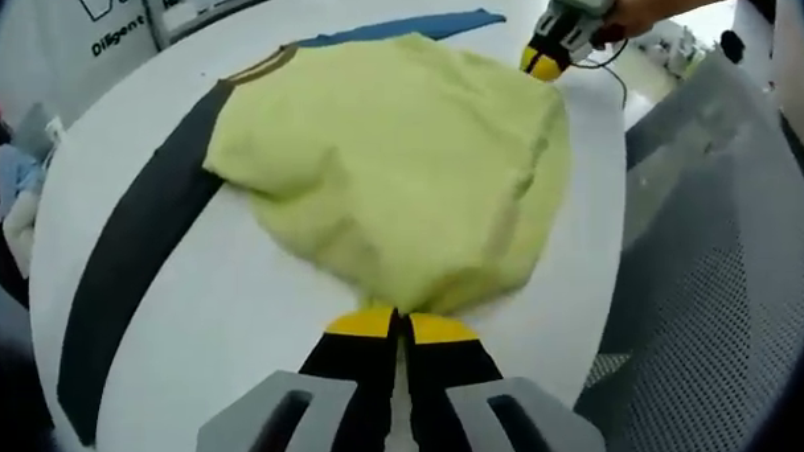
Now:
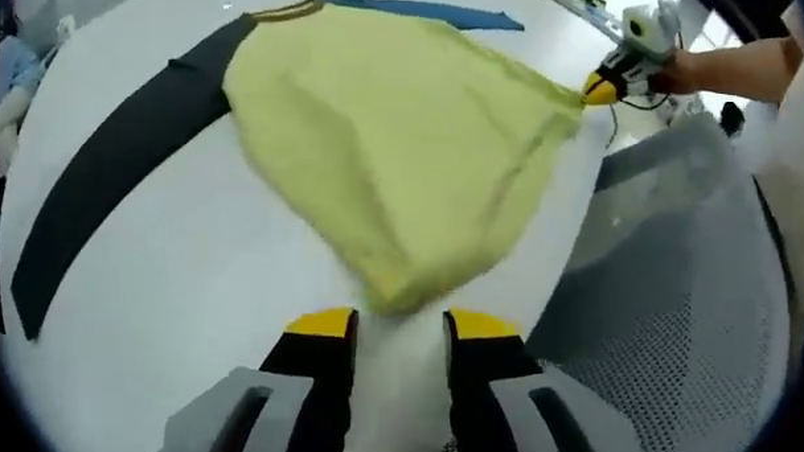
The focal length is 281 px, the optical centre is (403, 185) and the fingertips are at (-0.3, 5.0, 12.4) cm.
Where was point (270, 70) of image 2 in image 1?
[255, 131]
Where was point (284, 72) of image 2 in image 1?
[269, 128]
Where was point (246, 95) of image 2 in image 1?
[238, 161]
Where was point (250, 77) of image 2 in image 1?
[237, 142]
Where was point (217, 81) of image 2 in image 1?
[205, 154]
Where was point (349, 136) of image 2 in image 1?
[346, 177]
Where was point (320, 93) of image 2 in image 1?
[308, 141]
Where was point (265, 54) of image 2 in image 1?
[247, 116]
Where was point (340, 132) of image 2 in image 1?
[336, 176]
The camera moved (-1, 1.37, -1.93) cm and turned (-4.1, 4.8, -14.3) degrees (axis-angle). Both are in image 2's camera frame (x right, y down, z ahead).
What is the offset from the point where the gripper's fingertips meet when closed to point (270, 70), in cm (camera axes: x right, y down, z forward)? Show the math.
Same point in image 1: (255, 131)
Lens distortion: too large to triangulate
Estimated depth ≈ 22.9 cm
Right of the camera ≈ -12.6 cm
Down from the camera ≈ -10.8 cm
From the fingertips = (right, down, depth) - fingertips = (-12.6, -10.8, 22.9) - (-0.3, 5.0, 12.4) = (-12.3, -15.8, 10.5) cm
Between the fingers? no
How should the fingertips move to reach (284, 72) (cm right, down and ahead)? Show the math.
Same point in image 1: (269, 128)
Lens distortion: too large to triangulate
Estimated depth ≈ 23.2 cm
Right of the camera ≈ -11.1 cm
Down from the camera ≈ -10.6 cm
From the fingertips = (right, down, depth) - fingertips = (-11.1, -10.6, 23.2) - (-0.3, 5.0, 12.4) = (-10.8, -15.6, 10.8) cm
Between the fingers? no
